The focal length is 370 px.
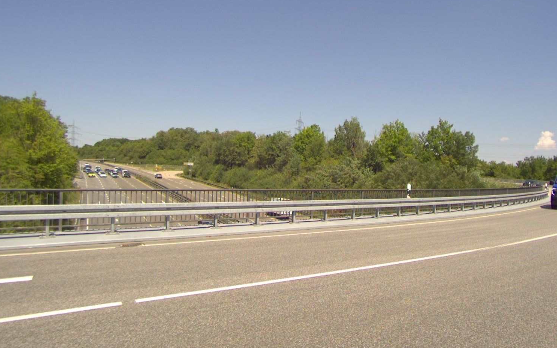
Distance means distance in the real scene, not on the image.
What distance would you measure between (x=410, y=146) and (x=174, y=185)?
65295 millimetres

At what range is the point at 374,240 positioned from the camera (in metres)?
8.71

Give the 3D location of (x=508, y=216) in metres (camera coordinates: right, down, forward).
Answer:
(9.41, 1.68, 15.25)

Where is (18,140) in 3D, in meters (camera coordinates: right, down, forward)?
(-22.48, -2.80, 31.83)

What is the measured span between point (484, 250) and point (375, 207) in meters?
6.27

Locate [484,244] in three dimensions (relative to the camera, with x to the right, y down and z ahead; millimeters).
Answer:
(4734, 1554, 8527)

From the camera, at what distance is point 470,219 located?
13830 millimetres

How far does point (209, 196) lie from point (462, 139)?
5198 centimetres

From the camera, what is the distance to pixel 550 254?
7.56 m

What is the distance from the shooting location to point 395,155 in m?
67.1

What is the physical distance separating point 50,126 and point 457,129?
51.6 meters

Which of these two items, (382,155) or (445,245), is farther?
(382,155)

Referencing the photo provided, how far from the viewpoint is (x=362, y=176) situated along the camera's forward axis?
207 ft

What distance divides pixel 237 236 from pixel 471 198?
14.8 metres

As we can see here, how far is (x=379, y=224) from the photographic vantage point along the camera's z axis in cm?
1182

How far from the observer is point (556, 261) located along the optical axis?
6898 mm

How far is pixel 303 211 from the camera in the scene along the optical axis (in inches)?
491

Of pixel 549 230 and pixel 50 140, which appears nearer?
pixel 549 230

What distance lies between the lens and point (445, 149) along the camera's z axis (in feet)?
203

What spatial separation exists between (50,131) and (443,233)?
3390 centimetres

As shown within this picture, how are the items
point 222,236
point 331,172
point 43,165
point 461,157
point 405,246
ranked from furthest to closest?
point 331,172
point 461,157
point 43,165
point 222,236
point 405,246

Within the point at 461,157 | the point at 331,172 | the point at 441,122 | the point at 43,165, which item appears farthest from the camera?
the point at 331,172

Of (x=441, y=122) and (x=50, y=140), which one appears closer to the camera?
(x=50, y=140)
